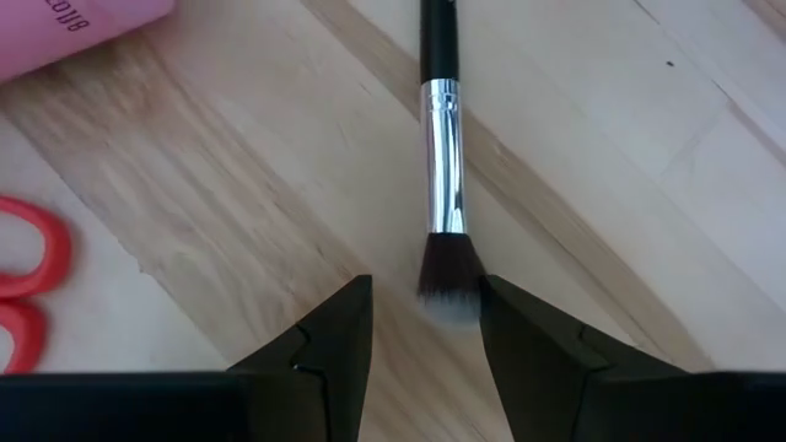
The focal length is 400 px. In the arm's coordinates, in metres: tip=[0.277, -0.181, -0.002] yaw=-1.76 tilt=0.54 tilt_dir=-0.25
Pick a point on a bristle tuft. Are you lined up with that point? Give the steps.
Bristle tuft: pixel (445, 285)
Going straight down, the gripper lands at: (429, 294)
Gap right in the picture ≈ 0.005 m
Gap up in the picture ≈ 0.003 m
Picture right, in the arm's axes = (cos(yaw), sin(yaw)) = (cos(-1.76), sin(-1.76)) = (-0.188, -0.982)
Picture up, in the arm's axes = (-sin(yaw), cos(yaw)) = (0.982, -0.188)
Move = gap right × picture right + gap up × picture up = 0.005 × (-0.188, -0.982) + 0.003 × (0.982, -0.188) = (0.002, -0.005) m
Target = tip + move = (0.277, -0.181) + (0.002, -0.005) = (0.279, -0.186) m
Distance to move = √(0.002² + (-0.005)²) = 0.005 m
Lined up (within 0.02 m)? 0.005 < 0.02, so yes
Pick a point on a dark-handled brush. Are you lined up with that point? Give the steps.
Dark-handled brush: pixel (443, 135)
Going straight down, the gripper lands at: (429, 294)
Gap right in the picture ≈ 0.004 m
Gap up in the picture ≈ 0.048 m
Picture right, in the arm's axes = (cos(yaw), sin(yaw)) = (cos(-1.76), sin(-1.76)) = (-0.188, -0.982)
Picture up, in the arm's axes = (-sin(yaw), cos(yaw)) = (0.982, -0.188)
Move = gap right × picture right + gap up × picture up = 0.004 × (-0.188, -0.982) + 0.048 × (0.982, -0.188) = (0.046, -0.013) m
Target = tip + move = (0.277, -0.181) + (0.046, -0.013) = (0.323, -0.194) m
Distance to move = √(0.046² + (-0.013)²) = 0.048 m
Lined up (within 0.02 m)? 0.048 ≥ 0.02, so no
